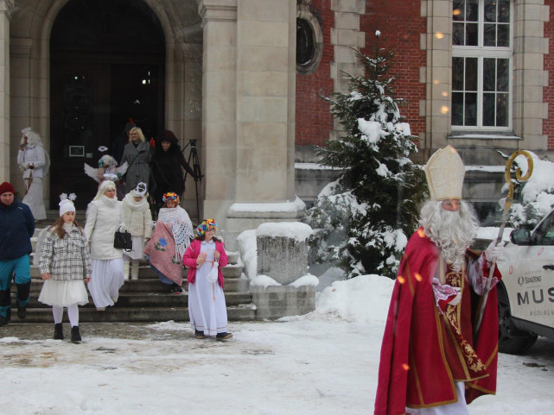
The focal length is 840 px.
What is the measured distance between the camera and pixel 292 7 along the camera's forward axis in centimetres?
1239

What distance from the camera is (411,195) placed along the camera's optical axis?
12.9 metres

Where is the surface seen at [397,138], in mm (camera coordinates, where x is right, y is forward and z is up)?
(1827, 12803, 1050)

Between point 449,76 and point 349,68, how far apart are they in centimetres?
217

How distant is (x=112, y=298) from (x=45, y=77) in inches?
244

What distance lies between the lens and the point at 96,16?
612 inches

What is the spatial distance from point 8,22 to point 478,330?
915 cm

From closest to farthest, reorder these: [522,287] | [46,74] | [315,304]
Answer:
[522,287]
[315,304]
[46,74]

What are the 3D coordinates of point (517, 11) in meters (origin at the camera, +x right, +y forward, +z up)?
(4.92, 17.35, 4.01)

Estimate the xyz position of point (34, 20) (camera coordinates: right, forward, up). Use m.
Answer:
(-4.24, 14.78, 3.27)

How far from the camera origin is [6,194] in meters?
9.82

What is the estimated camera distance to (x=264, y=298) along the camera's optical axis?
424 inches

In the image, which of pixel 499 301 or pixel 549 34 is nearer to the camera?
pixel 499 301

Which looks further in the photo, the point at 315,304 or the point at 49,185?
the point at 49,185

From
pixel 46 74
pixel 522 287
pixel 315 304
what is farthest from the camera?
pixel 46 74

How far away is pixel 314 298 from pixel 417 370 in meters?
5.78

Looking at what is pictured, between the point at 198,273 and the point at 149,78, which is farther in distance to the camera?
the point at 149,78

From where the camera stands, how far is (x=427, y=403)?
5.09 m

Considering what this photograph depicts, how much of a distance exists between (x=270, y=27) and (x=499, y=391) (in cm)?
682

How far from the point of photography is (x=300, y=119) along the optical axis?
15.7m

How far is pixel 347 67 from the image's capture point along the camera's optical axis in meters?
16.2

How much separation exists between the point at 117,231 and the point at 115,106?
19.8 ft

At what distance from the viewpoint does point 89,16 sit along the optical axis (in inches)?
612
